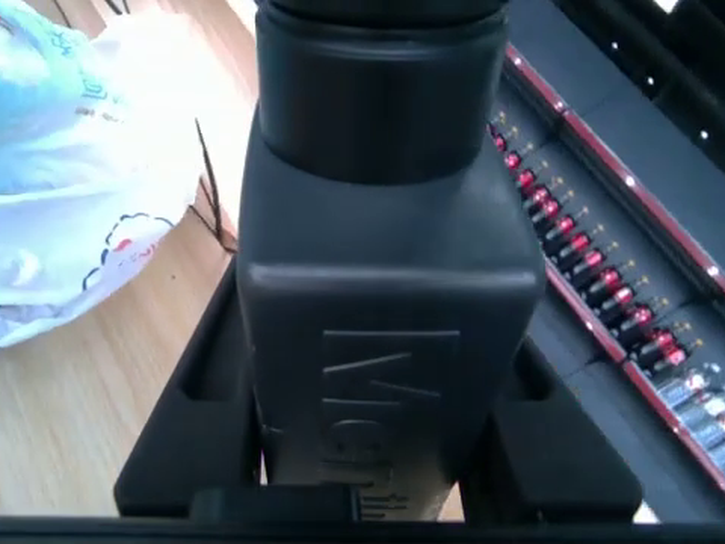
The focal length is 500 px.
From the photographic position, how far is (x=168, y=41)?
347 mm

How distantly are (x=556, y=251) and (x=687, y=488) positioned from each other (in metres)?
0.889

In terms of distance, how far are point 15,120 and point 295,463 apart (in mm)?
240

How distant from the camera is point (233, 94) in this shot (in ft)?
2.029

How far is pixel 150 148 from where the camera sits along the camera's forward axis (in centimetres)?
31.8

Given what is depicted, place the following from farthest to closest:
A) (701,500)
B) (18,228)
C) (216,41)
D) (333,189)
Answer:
(701,500)
(216,41)
(18,228)
(333,189)

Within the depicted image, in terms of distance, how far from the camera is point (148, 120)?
0.327m

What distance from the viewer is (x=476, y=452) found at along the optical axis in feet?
0.280

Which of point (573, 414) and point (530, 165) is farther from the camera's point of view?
point (530, 165)

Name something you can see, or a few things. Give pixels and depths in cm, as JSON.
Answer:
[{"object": "bottle", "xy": [384, 259], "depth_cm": 5.6}]

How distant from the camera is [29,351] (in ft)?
0.741

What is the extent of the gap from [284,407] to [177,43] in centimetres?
36.5

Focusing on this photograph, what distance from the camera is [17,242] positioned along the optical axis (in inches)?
7.68

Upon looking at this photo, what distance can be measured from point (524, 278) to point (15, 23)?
322 millimetres

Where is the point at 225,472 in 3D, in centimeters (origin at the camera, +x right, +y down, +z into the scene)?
(-1.9, 2.8, 6.6)

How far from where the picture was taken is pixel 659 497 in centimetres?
176.2

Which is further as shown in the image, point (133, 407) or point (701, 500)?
point (701, 500)

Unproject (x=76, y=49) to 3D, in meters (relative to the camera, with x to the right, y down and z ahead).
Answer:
(-0.183, -0.143, 0.296)
